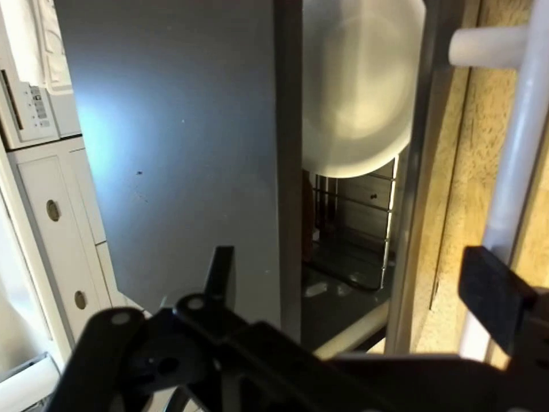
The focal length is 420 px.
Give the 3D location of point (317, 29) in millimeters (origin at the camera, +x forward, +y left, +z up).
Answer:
(280, -29, 117)

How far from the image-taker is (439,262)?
0.375 metres

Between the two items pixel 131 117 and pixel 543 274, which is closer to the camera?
pixel 131 117

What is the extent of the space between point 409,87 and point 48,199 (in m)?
1.224

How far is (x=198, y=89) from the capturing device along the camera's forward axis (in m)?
0.211

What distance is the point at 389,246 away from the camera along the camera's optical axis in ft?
1.156

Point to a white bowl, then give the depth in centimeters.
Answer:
(359, 86), 27.3 centimeters

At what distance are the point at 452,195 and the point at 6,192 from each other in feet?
3.848

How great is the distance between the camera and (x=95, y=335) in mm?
100

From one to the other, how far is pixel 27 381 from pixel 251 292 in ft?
5.789

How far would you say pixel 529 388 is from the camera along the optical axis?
7.6 centimetres

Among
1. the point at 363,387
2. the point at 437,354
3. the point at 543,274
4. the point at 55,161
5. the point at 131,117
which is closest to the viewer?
the point at 363,387

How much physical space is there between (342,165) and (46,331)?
1.365m

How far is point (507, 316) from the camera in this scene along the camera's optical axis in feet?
0.426

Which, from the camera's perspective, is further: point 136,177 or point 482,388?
point 136,177

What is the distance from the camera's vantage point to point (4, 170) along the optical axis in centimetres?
111.7

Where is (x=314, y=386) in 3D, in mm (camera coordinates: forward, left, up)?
(76, -7, -33)

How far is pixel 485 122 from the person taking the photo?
318 millimetres

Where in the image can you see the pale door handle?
[521, 137]
